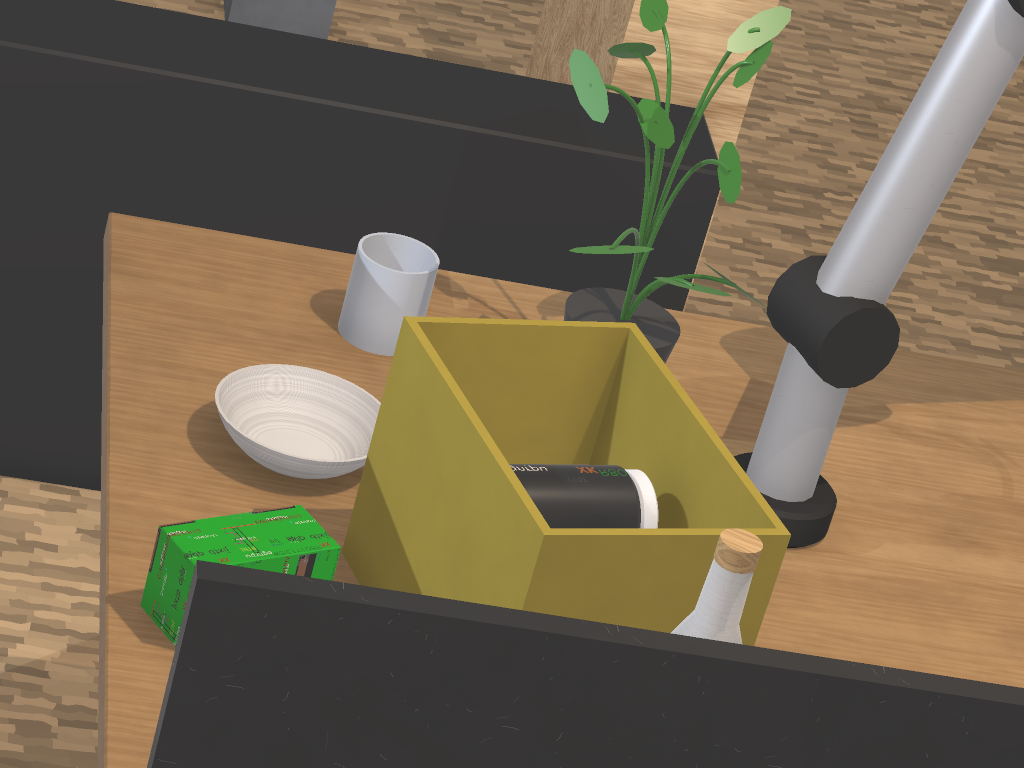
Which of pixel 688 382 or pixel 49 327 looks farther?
pixel 49 327

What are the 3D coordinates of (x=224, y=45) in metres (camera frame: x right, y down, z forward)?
(-0.331, -0.390, 4.112)

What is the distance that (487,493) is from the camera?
2.60 meters

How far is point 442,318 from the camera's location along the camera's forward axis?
2762mm

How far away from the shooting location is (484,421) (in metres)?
2.82

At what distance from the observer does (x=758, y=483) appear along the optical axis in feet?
9.95

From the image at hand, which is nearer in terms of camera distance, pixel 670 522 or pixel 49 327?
pixel 670 522

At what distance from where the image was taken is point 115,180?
4074 millimetres

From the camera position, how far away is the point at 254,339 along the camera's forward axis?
3.12 meters

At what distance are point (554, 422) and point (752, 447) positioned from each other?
0.37 metres

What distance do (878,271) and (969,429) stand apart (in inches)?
16.34

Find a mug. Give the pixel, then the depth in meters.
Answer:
[386, 290], 3.121 meters

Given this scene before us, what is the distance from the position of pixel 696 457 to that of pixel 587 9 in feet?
6.04

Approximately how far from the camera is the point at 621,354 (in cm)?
283.7

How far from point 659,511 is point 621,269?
144.0cm

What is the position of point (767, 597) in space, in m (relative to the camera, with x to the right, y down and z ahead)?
(0.188, 0.157, 2.629)

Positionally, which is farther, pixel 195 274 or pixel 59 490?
pixel 59 490

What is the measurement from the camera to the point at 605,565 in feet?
8.38
